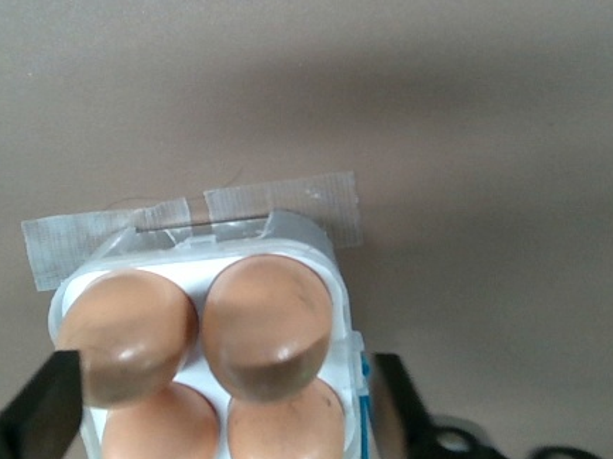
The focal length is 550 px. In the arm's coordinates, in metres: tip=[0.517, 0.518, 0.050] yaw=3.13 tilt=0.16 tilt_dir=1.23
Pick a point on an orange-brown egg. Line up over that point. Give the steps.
Orange-brown egg: pixel (262, 325)
Where the gripper would land: (231, 370)
Gap right in the picture ≈ 0.010 m
Gap up in the picture ≈ 0.020 m
Picture right, in the arm's axes = (cos(yaw), sin(yaw)) = (cos(3.13), sin(3.13)) = (-1.000, 0.012)
Picture up, in the arm's axes = (-sin(yaw), cos(yaw)) = (-0.012, -1.000)
Move = gap right · picture right + gap up · picture up = 0.010 · (-1.000, 0.012) + 0.020 · (-0.012, -1.000) = (-0.010, -0.020) m
Target = tip + move = (0.517, 0.518) + (-0.010, -0.020) = (0.507, 0.498) m
Distance to move = √((-0.010)² + (-0.020)²) = 0.022 m
Lined up before the move (within 0.02 m)? 0.022 ≥ 0.02, so no
